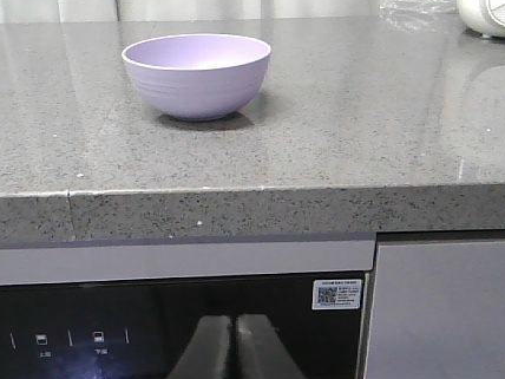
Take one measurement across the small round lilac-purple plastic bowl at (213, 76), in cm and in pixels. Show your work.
Physical size: about 11.7 cm
Edge pixels: (130, 76), (264, 76)
Size in the image = 264 - 130 = 134 px
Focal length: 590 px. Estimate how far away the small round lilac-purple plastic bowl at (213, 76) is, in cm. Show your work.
Depth = focal length * physical size / size in the image = 590 * 11.7 / 134 = 51.5 cm
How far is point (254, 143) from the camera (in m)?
0.49
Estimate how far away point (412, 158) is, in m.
0.45
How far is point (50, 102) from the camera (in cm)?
60.0
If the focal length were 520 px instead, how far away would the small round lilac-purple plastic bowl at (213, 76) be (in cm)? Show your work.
Depth = focal length * physical size / size in the image = 520 * 11.7 / 134 = 45.4 cm
